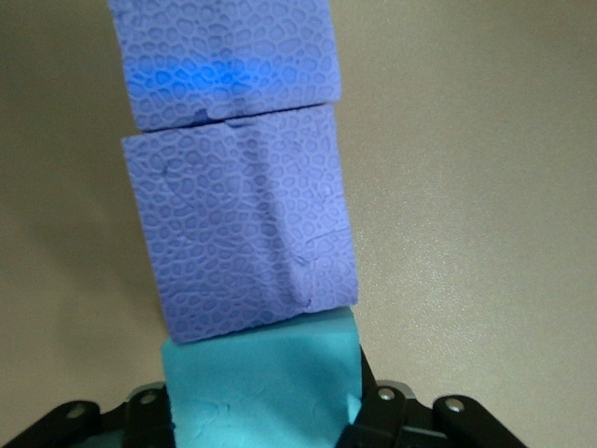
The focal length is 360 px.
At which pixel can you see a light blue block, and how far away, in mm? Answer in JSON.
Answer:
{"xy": [261, 383], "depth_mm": 115}

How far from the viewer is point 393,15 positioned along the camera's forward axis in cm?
15.4

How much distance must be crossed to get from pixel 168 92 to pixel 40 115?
0.105m

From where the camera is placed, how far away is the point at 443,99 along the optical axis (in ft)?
0.528

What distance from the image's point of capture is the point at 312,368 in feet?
0.382

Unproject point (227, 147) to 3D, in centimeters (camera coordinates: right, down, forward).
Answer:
(-2.1, -2.2, 10.1)

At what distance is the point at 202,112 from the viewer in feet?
0.322

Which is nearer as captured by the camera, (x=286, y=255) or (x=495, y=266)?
(x=286, y=255)

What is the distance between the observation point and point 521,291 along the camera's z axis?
0.178 metres

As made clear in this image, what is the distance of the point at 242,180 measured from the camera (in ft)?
0.337

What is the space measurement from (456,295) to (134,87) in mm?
164

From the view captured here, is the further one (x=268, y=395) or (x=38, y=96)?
(x=38, y=96)

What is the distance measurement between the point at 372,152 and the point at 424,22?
0.194ft

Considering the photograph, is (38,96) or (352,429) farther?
(38,96)

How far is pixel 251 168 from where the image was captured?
10.2cm

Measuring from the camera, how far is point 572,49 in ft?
0.516

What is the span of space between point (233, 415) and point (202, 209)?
68mm

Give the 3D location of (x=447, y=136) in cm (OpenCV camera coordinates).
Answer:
(6.7, -4.1, 16.4)
